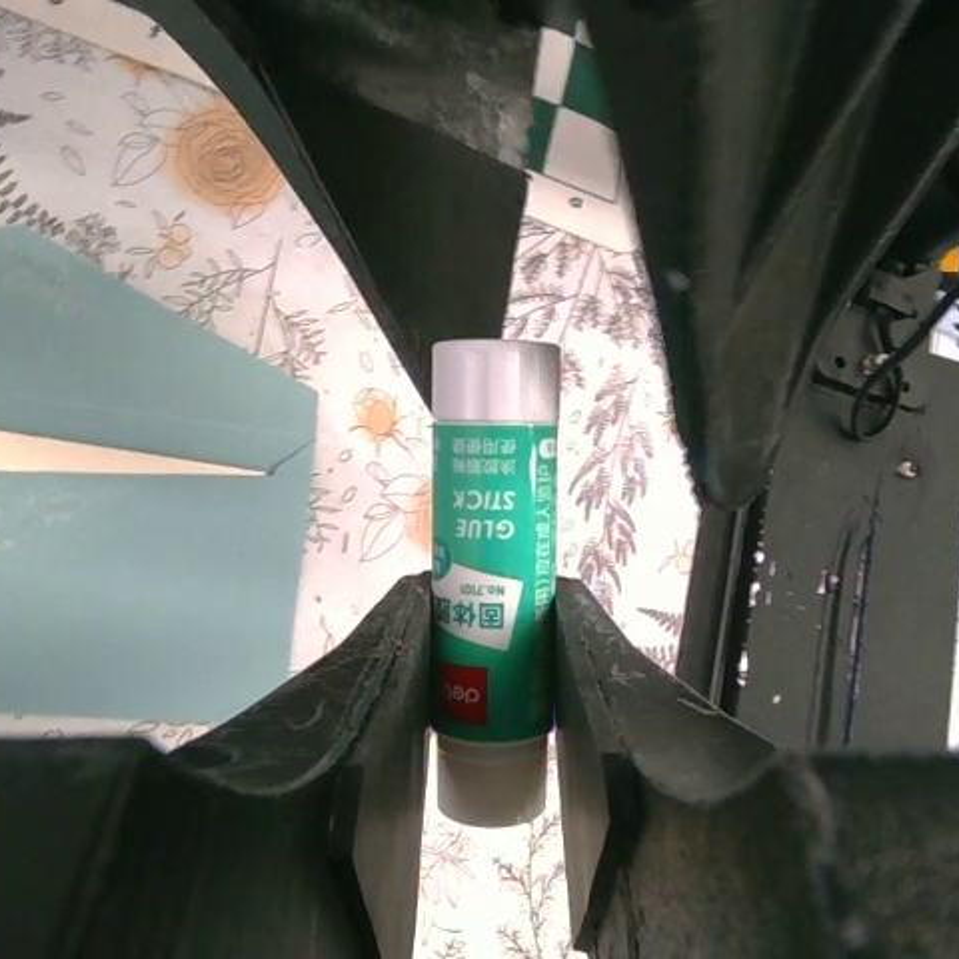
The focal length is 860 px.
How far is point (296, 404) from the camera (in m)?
0.34
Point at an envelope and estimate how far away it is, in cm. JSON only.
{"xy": [44, 568], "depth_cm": 30.1}
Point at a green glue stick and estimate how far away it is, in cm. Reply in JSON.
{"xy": [492, 374], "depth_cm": 12.3}
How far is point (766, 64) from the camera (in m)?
0.10
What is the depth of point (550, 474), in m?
0.13
